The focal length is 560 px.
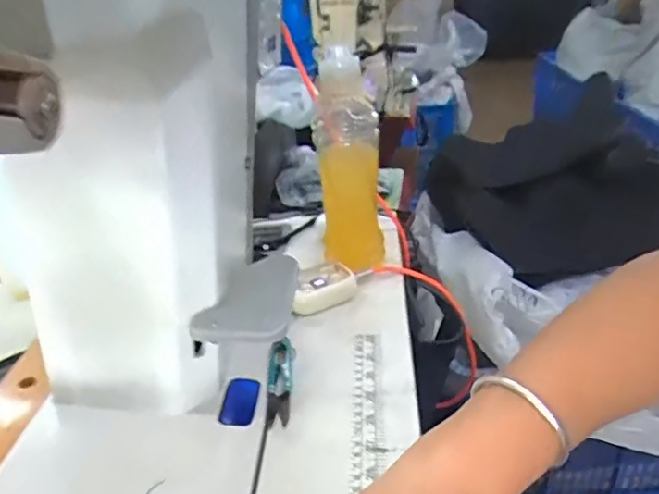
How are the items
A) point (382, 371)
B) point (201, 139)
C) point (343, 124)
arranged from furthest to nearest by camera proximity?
point (343, 124) > point (382, 371) > point (201, 139)

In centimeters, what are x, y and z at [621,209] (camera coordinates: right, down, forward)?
(45.0, -5.8, 86.8)

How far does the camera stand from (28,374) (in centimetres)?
48.2

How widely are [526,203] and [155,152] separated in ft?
2.280

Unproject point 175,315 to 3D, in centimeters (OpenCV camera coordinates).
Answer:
(-11.2, 5.0, 40.9)

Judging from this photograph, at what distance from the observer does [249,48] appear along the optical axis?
1.500 ft

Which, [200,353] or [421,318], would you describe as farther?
[421,318]

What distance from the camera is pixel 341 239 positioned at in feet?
2.017

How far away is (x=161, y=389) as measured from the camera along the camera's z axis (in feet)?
1.419

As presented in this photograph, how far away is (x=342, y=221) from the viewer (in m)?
0.598

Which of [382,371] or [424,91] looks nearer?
[382,371]

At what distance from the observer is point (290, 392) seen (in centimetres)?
47.0

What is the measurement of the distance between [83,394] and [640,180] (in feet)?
2.479

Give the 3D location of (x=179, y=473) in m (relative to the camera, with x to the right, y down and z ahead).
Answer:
(-0.107, 0.161, 0.400)

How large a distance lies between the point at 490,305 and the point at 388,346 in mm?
162

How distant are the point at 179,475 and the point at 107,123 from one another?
24.6 centimetres

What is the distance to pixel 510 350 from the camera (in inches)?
22.87

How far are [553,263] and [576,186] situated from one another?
0.245 m

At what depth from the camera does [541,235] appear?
972 millimetres

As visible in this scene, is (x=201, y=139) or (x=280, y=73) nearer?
(x=201, y=139)

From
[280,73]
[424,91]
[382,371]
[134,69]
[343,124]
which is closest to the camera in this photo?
[134,69]

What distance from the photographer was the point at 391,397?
18.17 inches

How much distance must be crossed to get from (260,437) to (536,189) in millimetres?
602
